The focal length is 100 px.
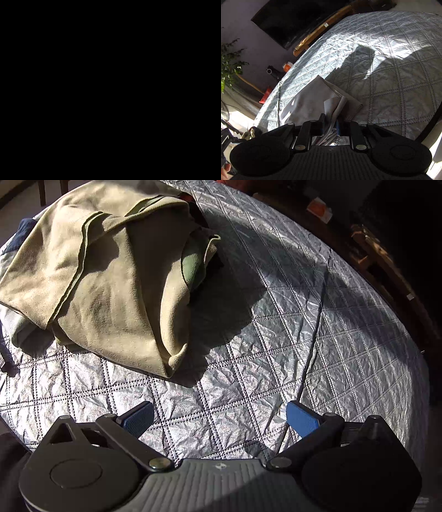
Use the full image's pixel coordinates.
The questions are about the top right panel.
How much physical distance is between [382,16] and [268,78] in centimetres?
130.9

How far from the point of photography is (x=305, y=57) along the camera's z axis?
51.6cm

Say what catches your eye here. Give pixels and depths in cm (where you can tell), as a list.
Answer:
- folded white garment [315, 105]
- grey quilted bed [393, 85]: 13.7 cm

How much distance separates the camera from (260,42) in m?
0.879

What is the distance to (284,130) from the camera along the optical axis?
0.247 feet

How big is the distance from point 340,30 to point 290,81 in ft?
1.147

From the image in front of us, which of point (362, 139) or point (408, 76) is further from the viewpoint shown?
point (408, 76)

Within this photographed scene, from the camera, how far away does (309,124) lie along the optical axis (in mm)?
91

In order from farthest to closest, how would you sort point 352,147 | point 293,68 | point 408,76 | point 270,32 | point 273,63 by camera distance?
1. point 273,63
2. point 270,32
3. point 293,68
4. point 408,76
5. point 352,147

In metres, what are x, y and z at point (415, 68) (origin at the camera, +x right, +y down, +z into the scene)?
(0.136, -0.039, 0.122)

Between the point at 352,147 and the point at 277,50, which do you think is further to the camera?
the point at 277,50

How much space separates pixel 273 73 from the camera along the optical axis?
3.666 ft

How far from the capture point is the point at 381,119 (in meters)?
0.126

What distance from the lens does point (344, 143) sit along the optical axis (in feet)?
0.419

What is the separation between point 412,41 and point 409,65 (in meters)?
0.074

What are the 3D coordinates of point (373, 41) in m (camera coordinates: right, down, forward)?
(0.110, -0.132, 0.224)

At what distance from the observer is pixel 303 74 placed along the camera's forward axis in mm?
399

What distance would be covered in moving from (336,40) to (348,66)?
207mm
